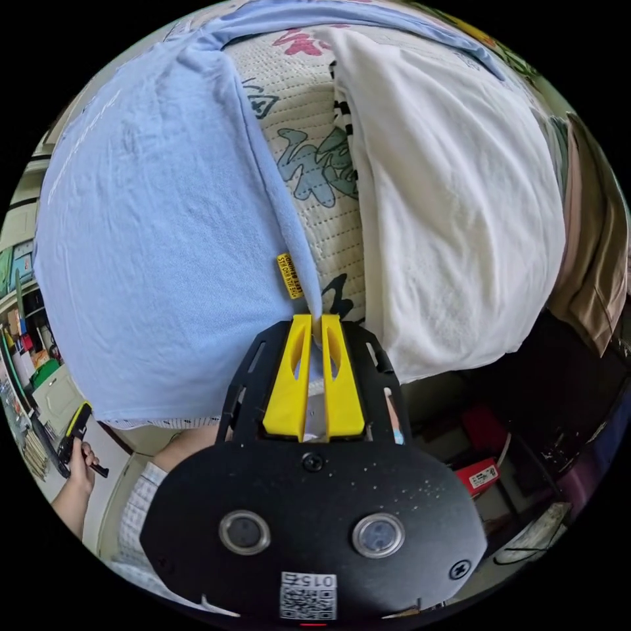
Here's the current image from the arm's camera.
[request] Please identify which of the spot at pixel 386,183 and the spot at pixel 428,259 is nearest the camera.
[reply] spot at pixel 386,183
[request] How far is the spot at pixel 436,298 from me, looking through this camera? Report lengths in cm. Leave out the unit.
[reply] 14.9
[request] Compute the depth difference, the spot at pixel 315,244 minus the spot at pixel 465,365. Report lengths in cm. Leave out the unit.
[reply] -3.1
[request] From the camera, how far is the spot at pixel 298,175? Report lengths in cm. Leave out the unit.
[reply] 13.5
